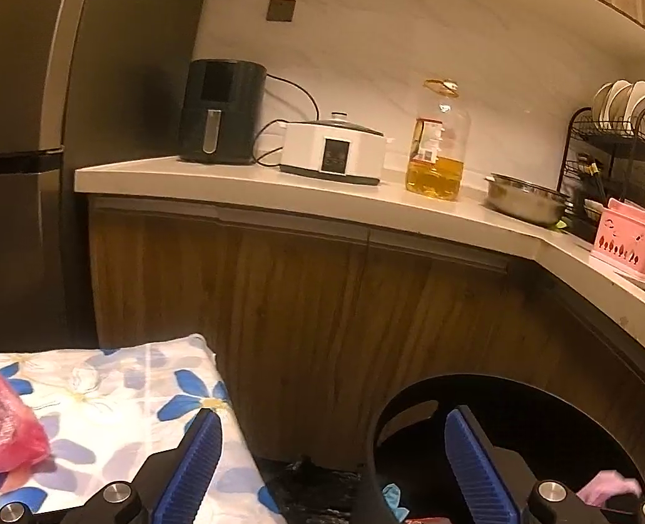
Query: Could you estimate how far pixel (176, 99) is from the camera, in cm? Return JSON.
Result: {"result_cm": 111}
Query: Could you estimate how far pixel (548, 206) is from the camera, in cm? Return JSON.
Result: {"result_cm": 97}
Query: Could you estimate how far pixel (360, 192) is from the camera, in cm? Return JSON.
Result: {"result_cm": 73}
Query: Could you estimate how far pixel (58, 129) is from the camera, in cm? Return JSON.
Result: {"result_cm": 61}
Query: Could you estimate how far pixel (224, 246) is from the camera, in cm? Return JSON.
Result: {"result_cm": 75}
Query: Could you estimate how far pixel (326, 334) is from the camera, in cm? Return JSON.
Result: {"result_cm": 79}
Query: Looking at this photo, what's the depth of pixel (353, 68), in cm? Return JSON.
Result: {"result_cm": 114}
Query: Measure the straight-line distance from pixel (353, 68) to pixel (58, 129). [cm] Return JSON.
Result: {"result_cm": 88}
